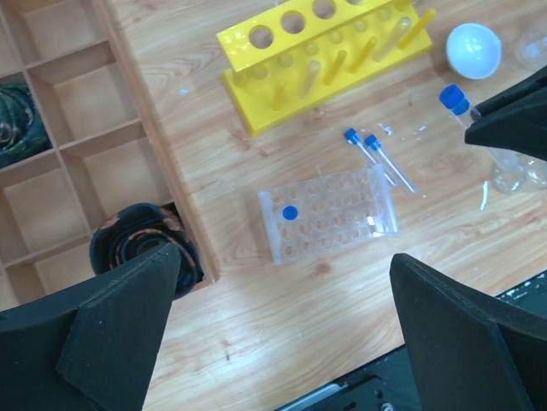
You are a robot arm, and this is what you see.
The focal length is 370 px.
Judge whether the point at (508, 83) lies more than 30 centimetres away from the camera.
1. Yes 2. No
1. Yes
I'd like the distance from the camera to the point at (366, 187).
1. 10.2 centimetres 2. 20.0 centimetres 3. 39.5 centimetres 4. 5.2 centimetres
3. 39.5 centimetres
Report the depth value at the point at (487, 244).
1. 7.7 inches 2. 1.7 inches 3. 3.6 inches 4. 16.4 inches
4. 16.4 inches
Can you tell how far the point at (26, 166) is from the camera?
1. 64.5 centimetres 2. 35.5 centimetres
2. 35.5 centimetres
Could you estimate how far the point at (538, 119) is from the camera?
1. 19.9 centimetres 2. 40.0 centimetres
1. 19.9 centimetres
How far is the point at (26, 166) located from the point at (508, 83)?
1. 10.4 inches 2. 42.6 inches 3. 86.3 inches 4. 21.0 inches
4. 21.0 inches
